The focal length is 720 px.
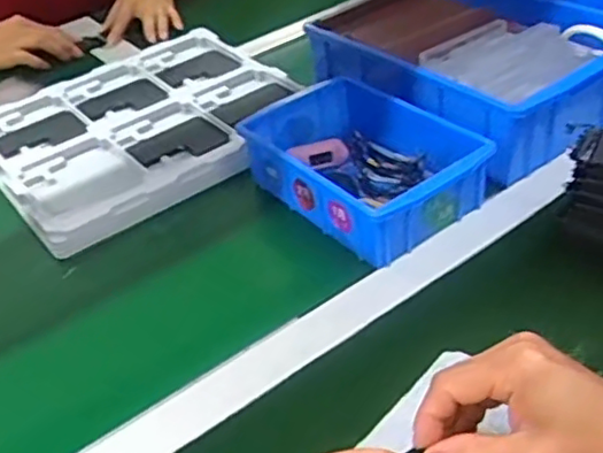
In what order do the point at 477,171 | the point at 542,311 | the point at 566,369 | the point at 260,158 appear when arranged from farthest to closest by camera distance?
the point at 260,158, the point at 477,171, the point at 542,311, the point at 566,369

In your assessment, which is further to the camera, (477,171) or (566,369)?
(477,171)

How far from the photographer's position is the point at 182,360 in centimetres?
71.0

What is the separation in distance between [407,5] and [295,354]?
505 mm

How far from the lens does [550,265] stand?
56.2 cm

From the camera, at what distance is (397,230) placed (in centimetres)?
57.8

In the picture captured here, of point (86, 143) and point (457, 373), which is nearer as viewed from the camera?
point (457, 373)

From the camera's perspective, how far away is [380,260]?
0.589 meters

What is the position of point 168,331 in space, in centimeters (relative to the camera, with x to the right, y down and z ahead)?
(-13.0, 10.2, 70.2)

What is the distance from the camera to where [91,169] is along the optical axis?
72.9 centimetres

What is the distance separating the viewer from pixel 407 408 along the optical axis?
0.474 m

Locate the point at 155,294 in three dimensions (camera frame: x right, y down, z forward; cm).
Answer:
(-14.0, 6.6, 69.3)

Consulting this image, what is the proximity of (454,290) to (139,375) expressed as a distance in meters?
0.323

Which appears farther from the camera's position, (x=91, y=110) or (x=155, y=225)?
(x=91, y=110)

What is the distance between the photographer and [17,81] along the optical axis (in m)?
0.938

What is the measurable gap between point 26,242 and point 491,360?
0.453 metres

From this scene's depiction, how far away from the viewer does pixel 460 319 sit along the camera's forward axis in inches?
21.37

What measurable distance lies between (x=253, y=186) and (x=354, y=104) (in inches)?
5.11

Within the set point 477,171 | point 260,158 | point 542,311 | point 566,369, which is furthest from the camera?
point 260,158

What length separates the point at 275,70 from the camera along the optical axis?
2.807 feet

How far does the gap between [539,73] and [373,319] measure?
328 mm

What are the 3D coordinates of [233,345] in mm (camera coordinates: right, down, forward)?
(-68, 119, 726)

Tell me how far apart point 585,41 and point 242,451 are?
1.754ft
